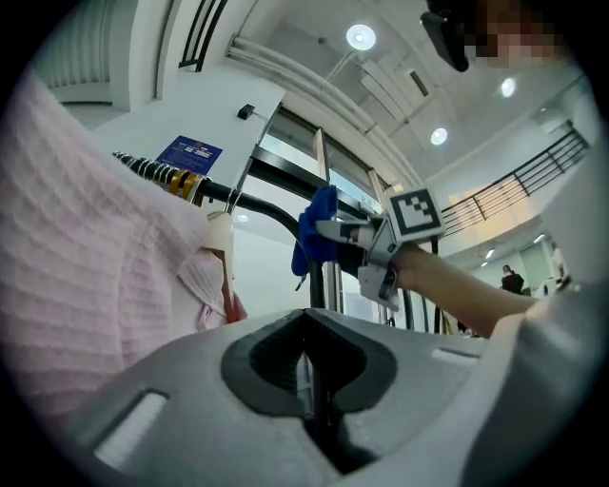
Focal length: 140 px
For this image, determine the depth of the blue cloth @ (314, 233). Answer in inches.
Around 9.2 in.

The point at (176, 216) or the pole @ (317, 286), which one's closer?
It looks like the point at (176, 216) is nearer.

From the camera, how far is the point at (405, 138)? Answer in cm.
Approximately 255.4 cm.

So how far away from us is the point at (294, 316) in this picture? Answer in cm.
Approximately 9.4 cm.

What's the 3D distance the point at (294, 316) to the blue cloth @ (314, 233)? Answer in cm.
Roughly 15.6 cm in a straight line.

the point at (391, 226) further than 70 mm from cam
yes

